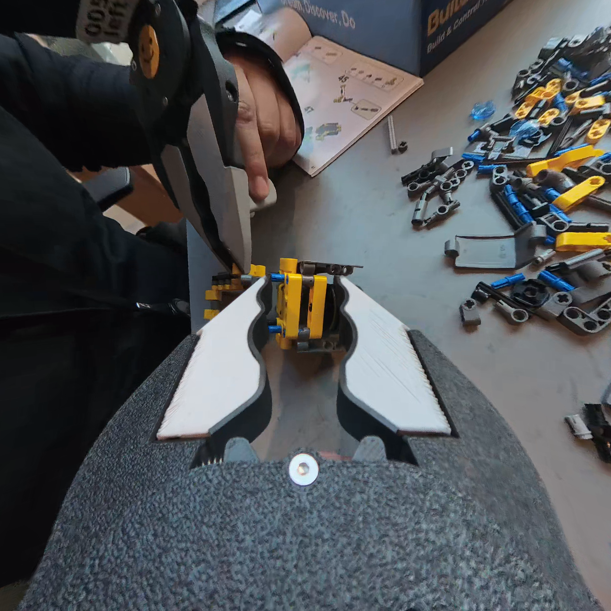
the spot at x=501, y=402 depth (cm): 13.4
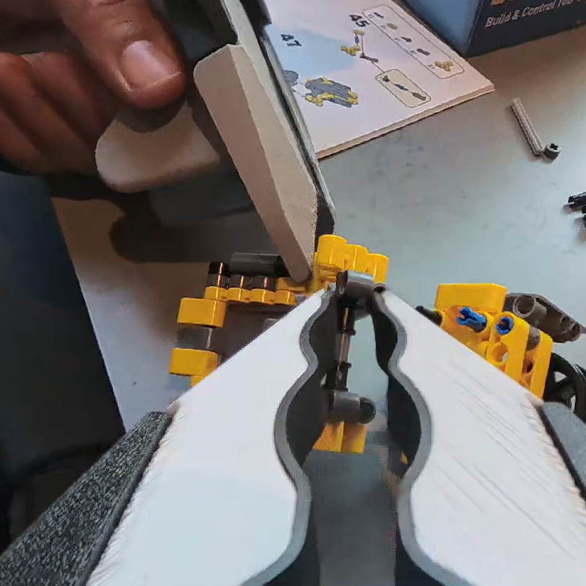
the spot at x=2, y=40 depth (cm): 21.4
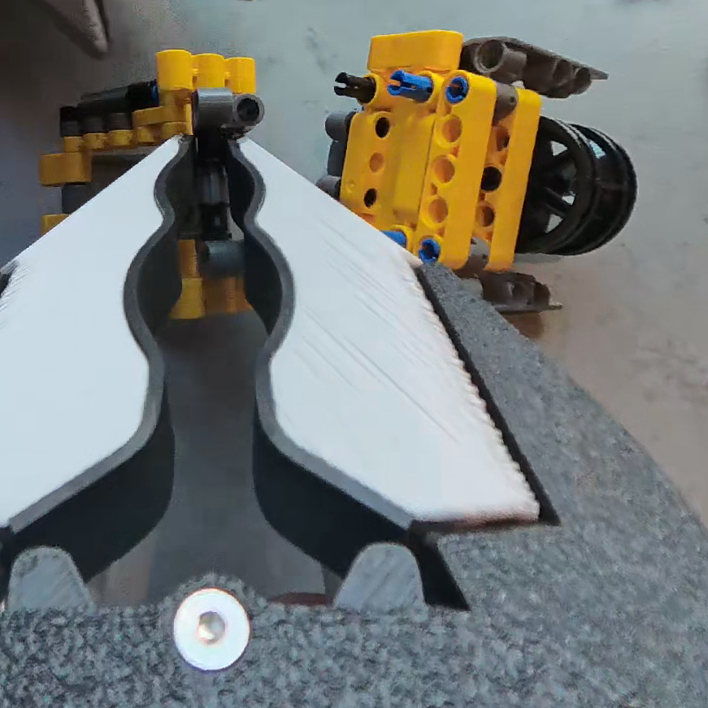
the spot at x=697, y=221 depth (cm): 18.0
